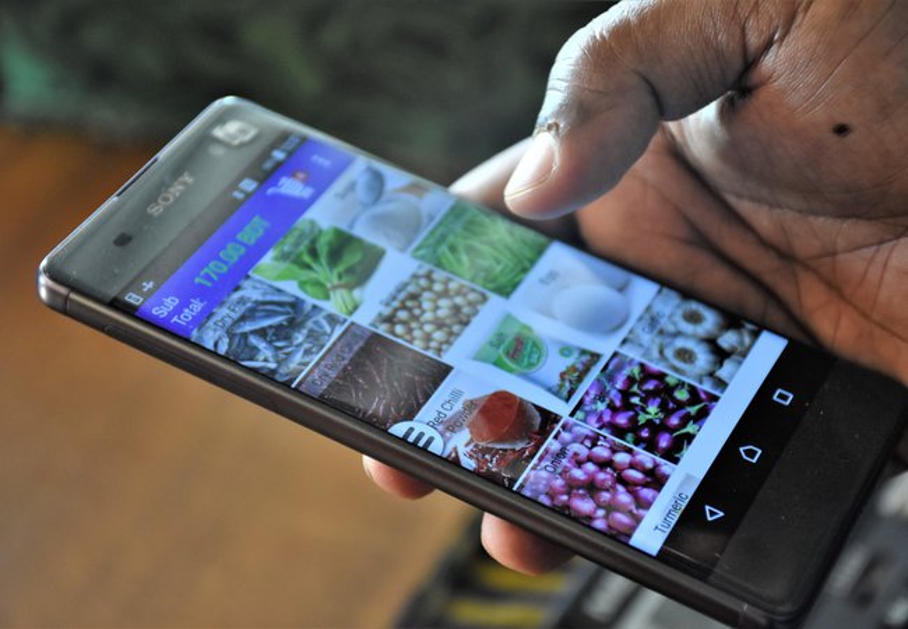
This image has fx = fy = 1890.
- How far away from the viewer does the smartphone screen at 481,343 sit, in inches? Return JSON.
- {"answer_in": 12.2}
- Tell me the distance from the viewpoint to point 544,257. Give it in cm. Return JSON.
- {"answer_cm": 32.5}
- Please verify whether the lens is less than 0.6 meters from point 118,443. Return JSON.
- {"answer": true}
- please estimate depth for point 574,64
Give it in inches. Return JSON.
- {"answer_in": 12.1}
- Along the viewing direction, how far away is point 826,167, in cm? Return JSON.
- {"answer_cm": 31.3}
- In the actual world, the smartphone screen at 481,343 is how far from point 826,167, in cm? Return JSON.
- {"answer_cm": 6.4}
